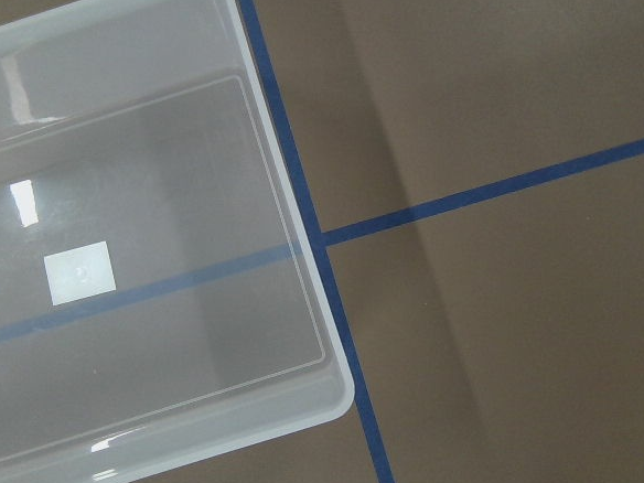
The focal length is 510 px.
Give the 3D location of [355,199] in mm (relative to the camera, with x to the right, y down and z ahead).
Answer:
(23, -29, 354)

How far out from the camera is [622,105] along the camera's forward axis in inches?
13.89

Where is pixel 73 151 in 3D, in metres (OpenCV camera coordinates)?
(-0.175, -0.063, 0.365)

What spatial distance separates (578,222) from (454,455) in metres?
0.178

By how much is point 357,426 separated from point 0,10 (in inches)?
15.44

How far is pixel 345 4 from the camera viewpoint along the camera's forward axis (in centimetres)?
36.7

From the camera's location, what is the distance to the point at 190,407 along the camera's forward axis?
1.133 feet

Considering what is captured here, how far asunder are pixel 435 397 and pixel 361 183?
153 millimetres

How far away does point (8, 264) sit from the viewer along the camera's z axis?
36.0 centimetres

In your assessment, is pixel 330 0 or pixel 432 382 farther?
pixel 330 0

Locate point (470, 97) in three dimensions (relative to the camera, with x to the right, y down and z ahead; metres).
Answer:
(0.104, -0.101, 0.357)

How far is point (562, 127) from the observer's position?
0.353 m

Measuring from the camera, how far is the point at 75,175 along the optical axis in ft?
1.192

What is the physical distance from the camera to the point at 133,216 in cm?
35.9

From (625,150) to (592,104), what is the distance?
0.129 feet

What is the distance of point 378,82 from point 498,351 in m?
0.202

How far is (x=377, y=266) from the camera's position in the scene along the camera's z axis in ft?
1.146

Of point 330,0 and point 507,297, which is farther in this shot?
point 330,0

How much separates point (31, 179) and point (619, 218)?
408 mm

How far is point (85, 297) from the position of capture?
0.355 m
